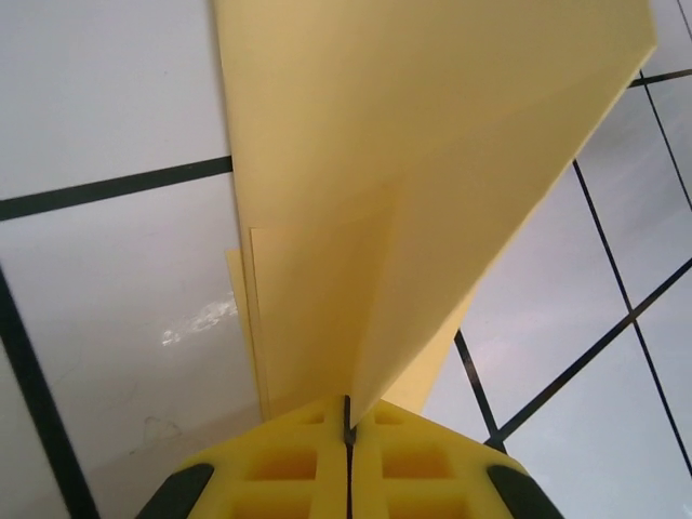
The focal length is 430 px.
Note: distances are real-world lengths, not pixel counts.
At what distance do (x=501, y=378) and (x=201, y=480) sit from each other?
105 mm

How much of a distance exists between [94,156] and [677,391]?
0.243m

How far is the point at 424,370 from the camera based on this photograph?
0.122m

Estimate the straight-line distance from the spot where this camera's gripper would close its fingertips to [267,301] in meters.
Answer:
0.033

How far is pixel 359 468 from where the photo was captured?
0.204ft

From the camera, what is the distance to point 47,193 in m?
0.083

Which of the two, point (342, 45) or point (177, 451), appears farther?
point (342, 45)

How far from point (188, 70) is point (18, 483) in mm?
91

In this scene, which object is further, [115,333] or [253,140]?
[253,140]

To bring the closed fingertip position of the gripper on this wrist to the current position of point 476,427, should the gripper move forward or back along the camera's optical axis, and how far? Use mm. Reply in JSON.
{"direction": "forward", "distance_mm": 34}

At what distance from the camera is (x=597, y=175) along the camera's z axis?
19.1cm

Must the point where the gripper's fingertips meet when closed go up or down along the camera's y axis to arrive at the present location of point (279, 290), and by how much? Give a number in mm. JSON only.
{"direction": "up", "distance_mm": 27}

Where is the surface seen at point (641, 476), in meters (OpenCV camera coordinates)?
(0.117, 0.084, 0.166)

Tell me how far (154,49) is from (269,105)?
2.9 cm

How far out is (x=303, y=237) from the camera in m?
0.109

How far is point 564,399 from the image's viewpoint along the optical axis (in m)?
0.151

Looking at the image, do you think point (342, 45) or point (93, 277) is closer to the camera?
point (93, 277)

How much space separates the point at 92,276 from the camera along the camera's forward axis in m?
0.084

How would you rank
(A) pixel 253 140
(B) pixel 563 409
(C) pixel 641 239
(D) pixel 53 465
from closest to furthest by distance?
1. (D) pixel 53 465
2. (A) pixel 253 140
3. (B) pixel 563 409
4. (C) pixel 641 239

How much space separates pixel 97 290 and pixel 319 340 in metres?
0.050

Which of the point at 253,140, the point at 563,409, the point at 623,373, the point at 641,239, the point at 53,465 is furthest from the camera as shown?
the point at 641,239

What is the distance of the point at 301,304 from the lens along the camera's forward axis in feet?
0.347

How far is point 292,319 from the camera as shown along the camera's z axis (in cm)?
10.4

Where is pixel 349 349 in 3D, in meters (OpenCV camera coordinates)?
(0.001, 0.023, 0.110)

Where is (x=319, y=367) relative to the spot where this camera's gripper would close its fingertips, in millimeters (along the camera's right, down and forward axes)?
(-7, -8, 11)

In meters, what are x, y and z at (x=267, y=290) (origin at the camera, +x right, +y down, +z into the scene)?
(-0.018, 0.007, 0.102)

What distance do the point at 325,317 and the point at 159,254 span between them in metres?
0.042
